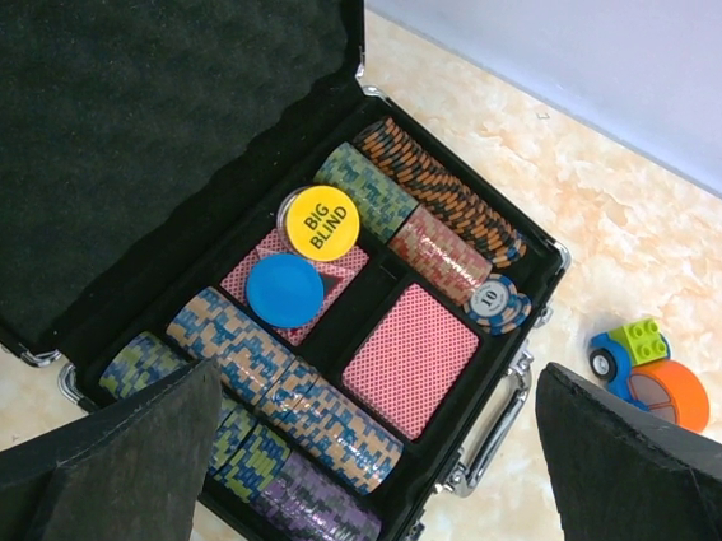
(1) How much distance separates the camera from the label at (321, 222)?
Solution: It's roughly 368 mm from the lens.
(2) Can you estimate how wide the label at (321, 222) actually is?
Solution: Close to 50 mm.
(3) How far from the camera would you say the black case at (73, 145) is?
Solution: About 250 mm.
